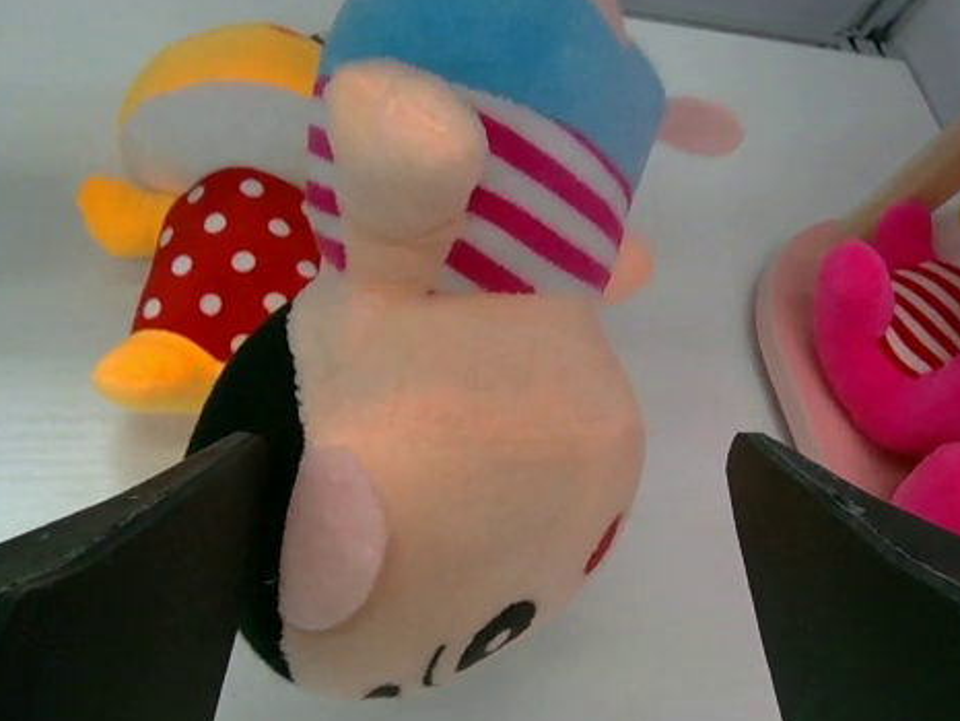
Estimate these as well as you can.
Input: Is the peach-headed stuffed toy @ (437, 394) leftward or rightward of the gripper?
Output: The side of the gripper that the peach-headed stuffed toy @ (437, 394) is on is the left.
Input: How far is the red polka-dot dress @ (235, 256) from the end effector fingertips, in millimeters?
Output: Measured at the fingertips, my distance to the red polka-dot dress @ (235, 256) is 193 mm.
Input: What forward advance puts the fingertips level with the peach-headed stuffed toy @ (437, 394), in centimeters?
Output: Depth-wise, along the approach, the peach-headed stuffed toy @ (437, 394) lies in front of the fingers by 0.9 cm.
